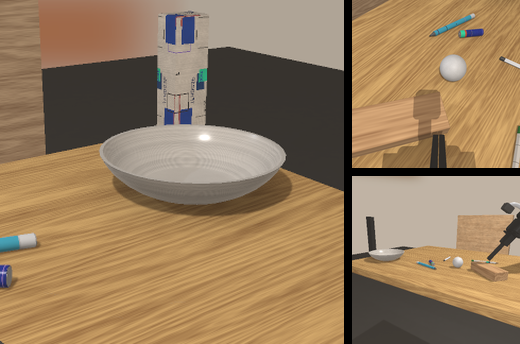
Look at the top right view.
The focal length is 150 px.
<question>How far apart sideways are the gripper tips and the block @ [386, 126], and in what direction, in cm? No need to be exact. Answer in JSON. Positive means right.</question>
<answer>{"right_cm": -6}</answer>
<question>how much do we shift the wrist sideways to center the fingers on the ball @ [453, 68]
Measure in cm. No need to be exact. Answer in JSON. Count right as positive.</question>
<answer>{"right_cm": 2}</answer>
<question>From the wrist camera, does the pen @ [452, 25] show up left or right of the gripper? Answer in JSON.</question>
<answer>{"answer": "right"}</answer>
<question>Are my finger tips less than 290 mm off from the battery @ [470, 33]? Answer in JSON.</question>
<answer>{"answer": true}</answer>
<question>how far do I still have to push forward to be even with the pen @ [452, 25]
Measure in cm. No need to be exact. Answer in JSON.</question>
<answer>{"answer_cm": 17}</answer>
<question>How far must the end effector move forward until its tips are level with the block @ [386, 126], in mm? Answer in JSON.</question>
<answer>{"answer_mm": 13}</answer>
